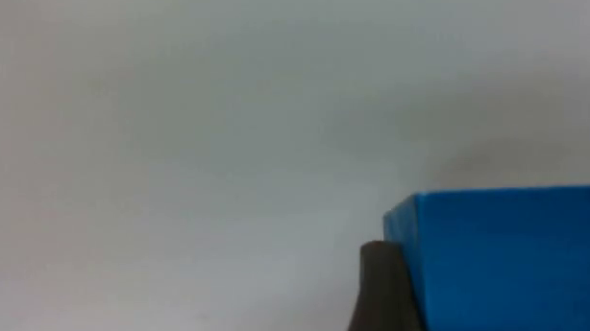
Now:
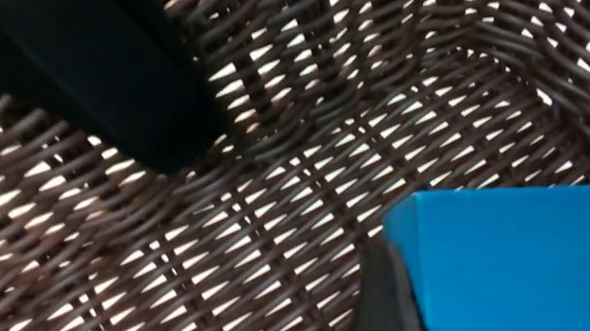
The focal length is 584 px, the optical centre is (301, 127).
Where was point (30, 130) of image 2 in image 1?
moved
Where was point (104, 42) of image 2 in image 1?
out of view
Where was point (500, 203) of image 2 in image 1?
moved
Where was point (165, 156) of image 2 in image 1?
out of view
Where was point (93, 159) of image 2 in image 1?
moved
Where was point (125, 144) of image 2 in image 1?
moved
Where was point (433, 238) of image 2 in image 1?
moved
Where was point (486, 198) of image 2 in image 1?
moved
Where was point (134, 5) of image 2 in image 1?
moved
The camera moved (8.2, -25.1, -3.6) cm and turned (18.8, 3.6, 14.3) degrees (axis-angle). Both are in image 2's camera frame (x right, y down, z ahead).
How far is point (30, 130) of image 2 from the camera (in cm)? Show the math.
Same point in image 1: it moved, so can't triangulate
Depth by eye ≈ 13.9 cm
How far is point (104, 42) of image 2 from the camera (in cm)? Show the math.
Same point in image 1: out of view, so can't triangulate
Depth by eye ≈ 12.6 cm
